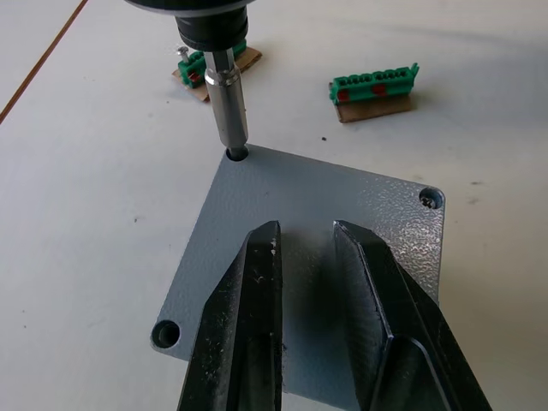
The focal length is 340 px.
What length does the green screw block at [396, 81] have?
1.8 in.
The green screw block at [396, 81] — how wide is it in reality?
Around 0.5 in across.
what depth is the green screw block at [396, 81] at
It's roughly 7.2 in from the lens.
